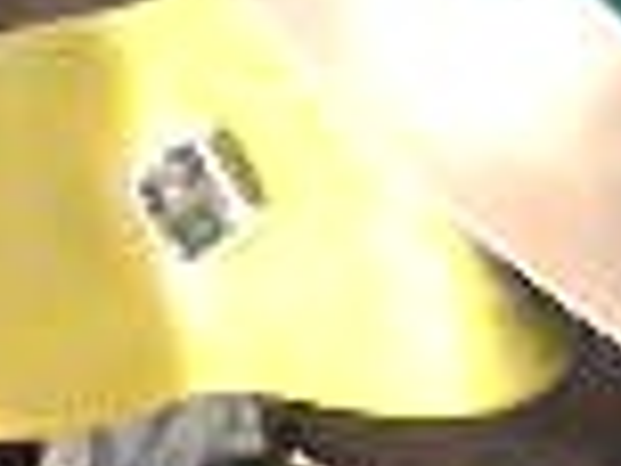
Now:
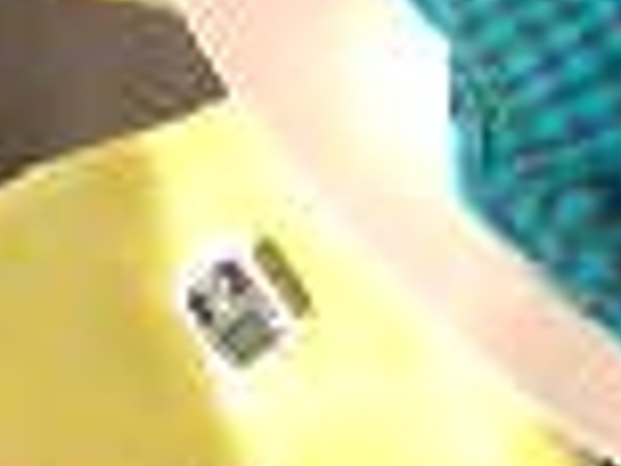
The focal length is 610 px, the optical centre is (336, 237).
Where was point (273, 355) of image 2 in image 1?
[224, 248]
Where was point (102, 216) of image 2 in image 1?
[55, 91]
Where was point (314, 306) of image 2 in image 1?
[268, 195]
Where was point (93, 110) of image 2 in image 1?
[69, 1]
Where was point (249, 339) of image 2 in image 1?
[200, 231]
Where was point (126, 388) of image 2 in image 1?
[70, 271]
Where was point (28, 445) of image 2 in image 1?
out of view
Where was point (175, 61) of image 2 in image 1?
out of view
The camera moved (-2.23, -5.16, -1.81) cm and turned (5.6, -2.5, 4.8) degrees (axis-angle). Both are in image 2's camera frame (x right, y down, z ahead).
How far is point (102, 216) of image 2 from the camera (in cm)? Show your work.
In image 1: (55, 91)
Lens distortion: too large to triangulate
Depth by eye: about 70.3 cm
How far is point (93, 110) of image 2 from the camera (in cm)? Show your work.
In image 1: (69, 1)
Lens distortion: too large to triangulate
Depth by eye: about 159.2 cm
